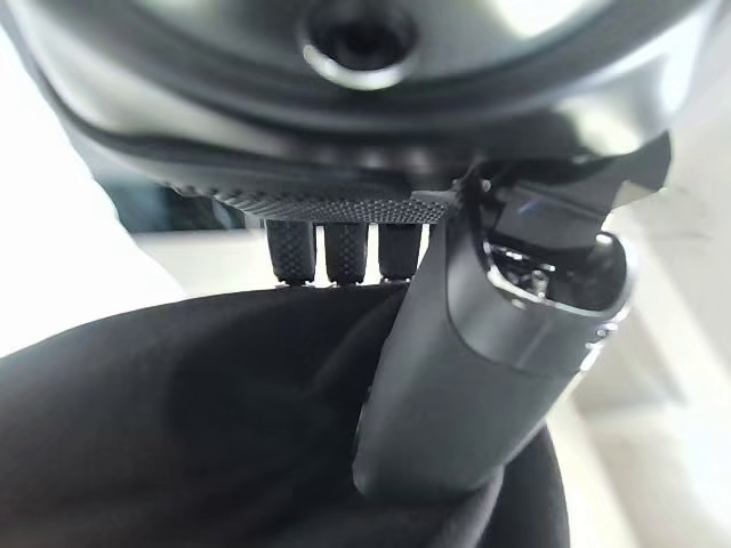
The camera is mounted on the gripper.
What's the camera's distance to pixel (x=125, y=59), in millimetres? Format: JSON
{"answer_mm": 44}
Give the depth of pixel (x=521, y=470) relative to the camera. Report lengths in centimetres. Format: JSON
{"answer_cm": 10.9}
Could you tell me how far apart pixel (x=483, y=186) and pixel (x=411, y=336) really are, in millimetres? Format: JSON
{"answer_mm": 35}
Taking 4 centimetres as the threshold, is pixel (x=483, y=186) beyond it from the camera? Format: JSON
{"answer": true}
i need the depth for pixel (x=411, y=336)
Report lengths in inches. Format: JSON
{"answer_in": 3.1}
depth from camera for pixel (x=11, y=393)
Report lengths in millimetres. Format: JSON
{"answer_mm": 120}
